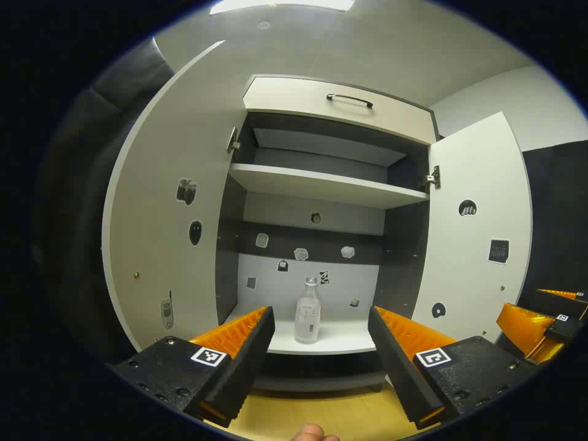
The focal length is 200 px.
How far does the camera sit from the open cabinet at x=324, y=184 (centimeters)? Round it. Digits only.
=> 44
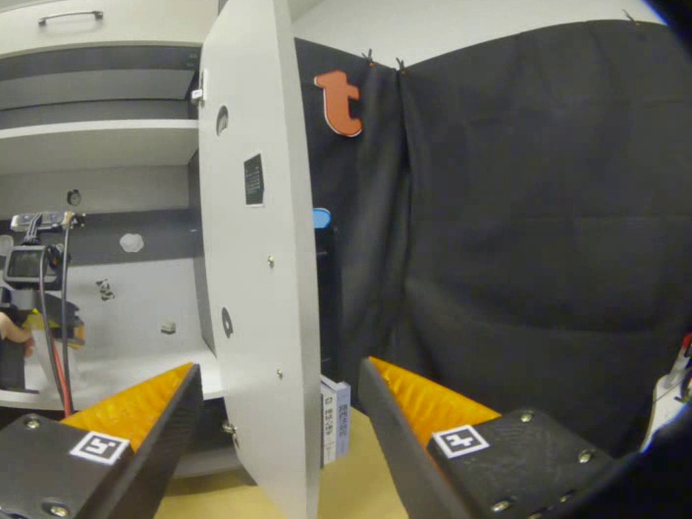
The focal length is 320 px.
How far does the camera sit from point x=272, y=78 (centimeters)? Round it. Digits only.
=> 18
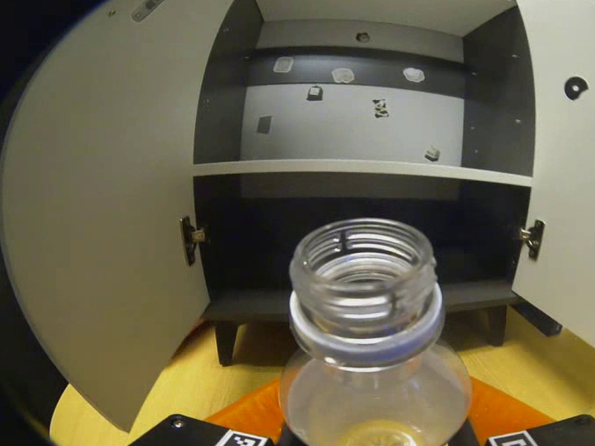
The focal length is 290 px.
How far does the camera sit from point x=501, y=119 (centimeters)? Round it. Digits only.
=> 37
